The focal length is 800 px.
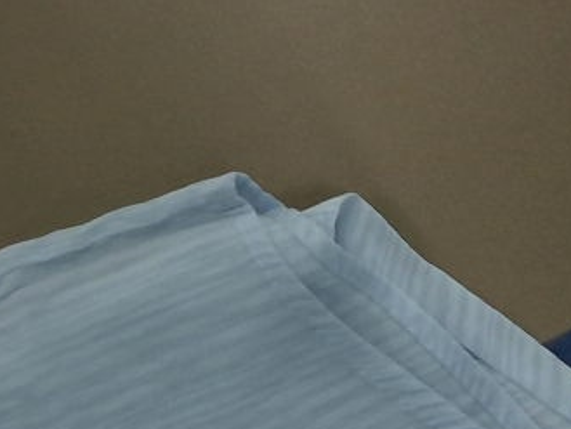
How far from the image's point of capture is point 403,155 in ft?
0.810

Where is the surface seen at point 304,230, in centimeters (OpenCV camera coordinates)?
(0.6, 0.5, 24.4)

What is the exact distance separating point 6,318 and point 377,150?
12.5cm

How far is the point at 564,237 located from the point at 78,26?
0.166 meters

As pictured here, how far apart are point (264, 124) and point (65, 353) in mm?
93

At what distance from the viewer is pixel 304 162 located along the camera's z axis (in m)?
0.249

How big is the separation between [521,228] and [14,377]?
0.519 ft

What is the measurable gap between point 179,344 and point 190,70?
3.37 inches

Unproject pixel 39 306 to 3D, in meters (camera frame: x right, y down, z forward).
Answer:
(-0.075, 0.028, 0.247)

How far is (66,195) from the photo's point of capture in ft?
0.828

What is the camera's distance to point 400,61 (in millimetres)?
250

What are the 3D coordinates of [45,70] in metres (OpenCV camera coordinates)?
(-0.078, -0.047, 0.257)

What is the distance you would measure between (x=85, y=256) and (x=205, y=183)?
0.044 m

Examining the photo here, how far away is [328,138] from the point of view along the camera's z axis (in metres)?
0.249

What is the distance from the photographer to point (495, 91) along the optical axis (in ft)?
0.808

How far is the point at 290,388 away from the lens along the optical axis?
240 millimetres

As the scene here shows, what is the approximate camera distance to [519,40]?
247 millimetres

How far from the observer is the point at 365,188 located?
0.809 ft
